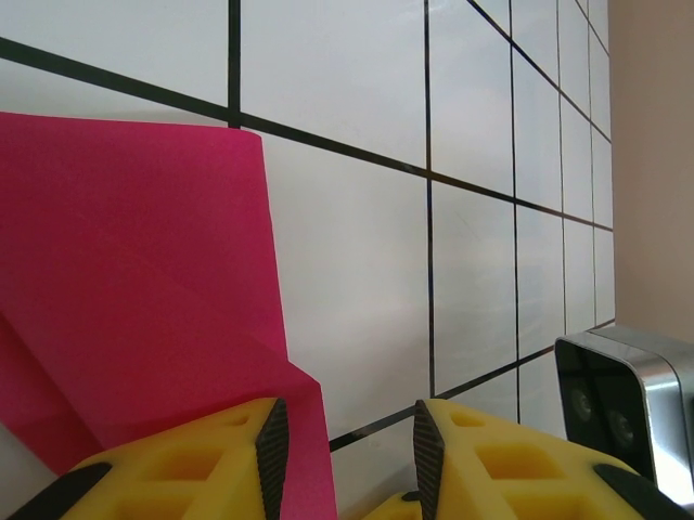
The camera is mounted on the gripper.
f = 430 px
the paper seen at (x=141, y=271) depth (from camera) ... 9cm
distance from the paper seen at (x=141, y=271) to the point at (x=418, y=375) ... 13cm
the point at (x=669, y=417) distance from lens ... 11cm
